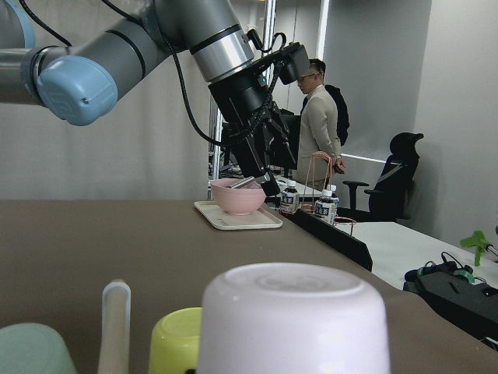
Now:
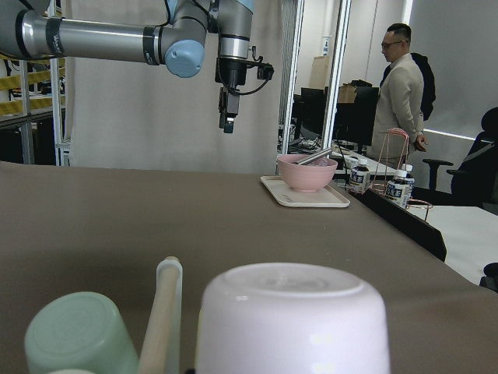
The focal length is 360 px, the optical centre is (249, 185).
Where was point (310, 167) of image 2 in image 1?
[243, 191]
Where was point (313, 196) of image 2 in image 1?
[248, 219]
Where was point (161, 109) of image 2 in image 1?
[84, 136]
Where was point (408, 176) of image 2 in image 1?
[333, 195]
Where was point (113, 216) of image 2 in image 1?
[34, 250]
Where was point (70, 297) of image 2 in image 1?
[5, 330]
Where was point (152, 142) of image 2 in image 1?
[75, 171]
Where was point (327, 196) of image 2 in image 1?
[260, 218]
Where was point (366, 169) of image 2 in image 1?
[295, 191]
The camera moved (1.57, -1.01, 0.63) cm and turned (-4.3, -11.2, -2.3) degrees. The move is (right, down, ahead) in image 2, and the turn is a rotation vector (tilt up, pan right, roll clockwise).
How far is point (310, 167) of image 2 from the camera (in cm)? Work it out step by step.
Match in image 1: (243, 191)
Lens distortion: small
Corrected for the turn = (243, 191) rotated by (4.3, 11.2, 2.3) degrees = (314, 165)
Shift in x = 314 - 310 = 4 px, too small to triangulate
Estimated depth ≈ 109.0 cm
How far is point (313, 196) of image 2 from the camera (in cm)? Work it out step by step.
Match in image 1: (248, 219)
Lens distortion: small
Corrected for the turn = (248, 219) rotated by (4.3, 11.2, 2.3) degrees = (318, 194)
Shift in x = 318 - 313 = 5 px, too small to triangulate
Estimated depth ≈ 110.1 cm
